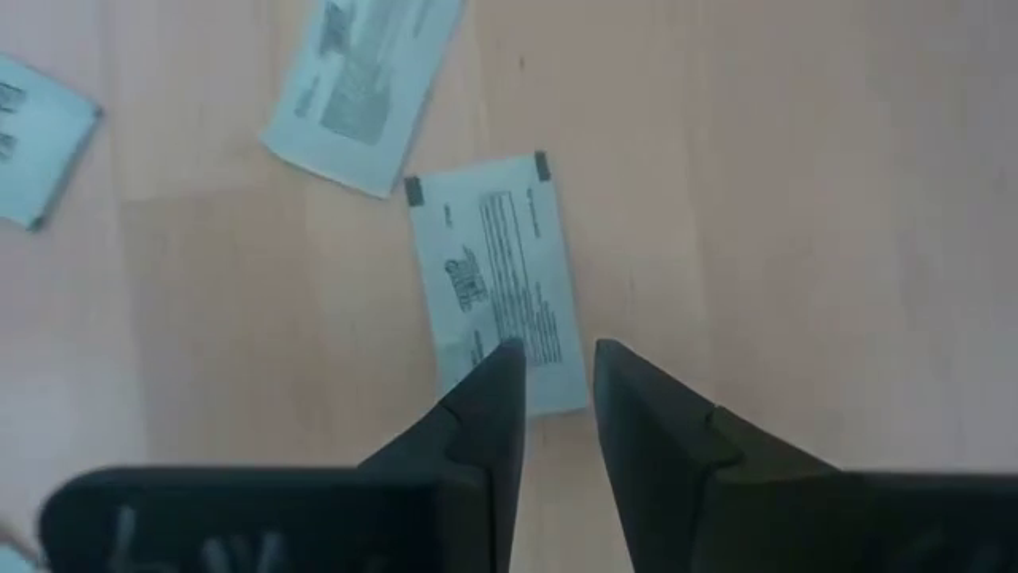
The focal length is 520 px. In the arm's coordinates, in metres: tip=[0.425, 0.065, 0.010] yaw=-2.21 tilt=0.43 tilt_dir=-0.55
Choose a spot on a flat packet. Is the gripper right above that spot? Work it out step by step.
Flat packet: pixel (512, 325)
Where the gripper would land: (553, 368)
Error right in the picture ~ -0.010 m
Error up in the picture ~ 0.010 m
Picture right, in the arm's axes = (cos(yaw), sin(yaw)) = (cos(-2.21), sin(-2.21)) = (-0.597, -0.803)
Picture up, in the arm's axes = (-sin(yaw), cos(yaw)) = (0.803, -0.597)
Move = error right * picture right + error up * picture up = -0.010 * (-0.597, -0.803) + 0.010 * (0.803, -0.597) = (0.014, 0.002) m
Goal = tip + move = (0.425, 0.065) + (0.014, 0.002) = (0.439, 0.067) m
Distance to move = sqrt(0.014**2 + 0.002**2) = 0.014 m
Lined up (within 0.02 m)? 0.014 < 0.02, so yes
